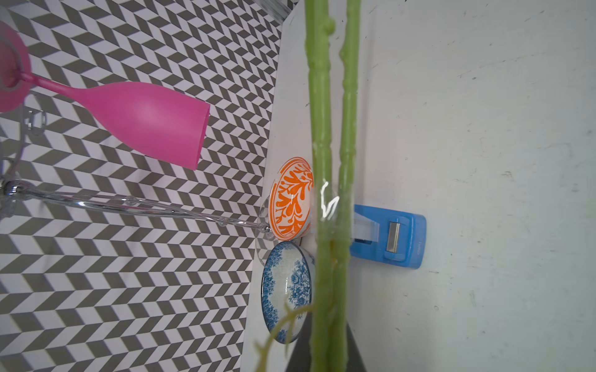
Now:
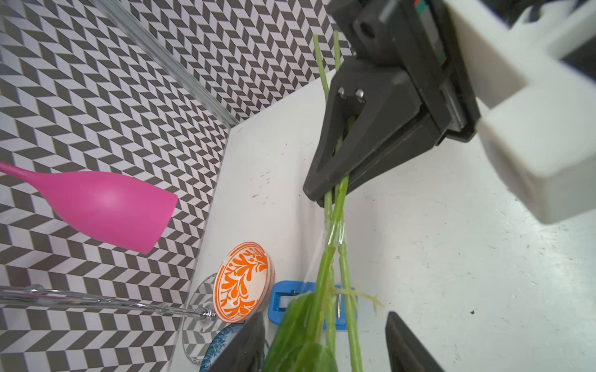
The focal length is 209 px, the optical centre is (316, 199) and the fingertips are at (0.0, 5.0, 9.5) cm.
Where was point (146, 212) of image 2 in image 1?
[179, 123]
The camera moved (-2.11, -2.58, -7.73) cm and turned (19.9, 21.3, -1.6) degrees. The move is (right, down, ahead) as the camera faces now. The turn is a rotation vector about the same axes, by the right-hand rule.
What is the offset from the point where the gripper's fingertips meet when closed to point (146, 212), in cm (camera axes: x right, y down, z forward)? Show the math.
In image 1: (179, 123)
Lens distortion: small
Without the rotation = (179, 123) rotated by (-19.9, -21.3, 1.6) degrees = (47, 179)
Disparity in x = 47 - 146 = -99 px
Pixels from centre = 47 - 316 = -269 px
Depth = (focal length × move right - pixels from centre × move ahead) / disparity = (209 × (-2.11) - (-269) × (-7.73)) / (-99) = (-440.99 - 2079.37) / (-99) = -2520.36 / (-99) = 25.5 cm
Right of the camera = (x - centre x) × depth / focal length = (146 - 316) × 25.5 / 209 = -20.7 cm
Down from the camera = (y - centre y) × depth / focal length = (212 - 199) × 25.5 / 209 = 1.6 cm
Offset = (right, down, depth) - fingertips = (-20.7, 1.6, 25.5) - (0.0, 5.0, 9.5) = (-20.7, -3.4, 16.0) cm
If I closed now, would that point be between the fingertips? no
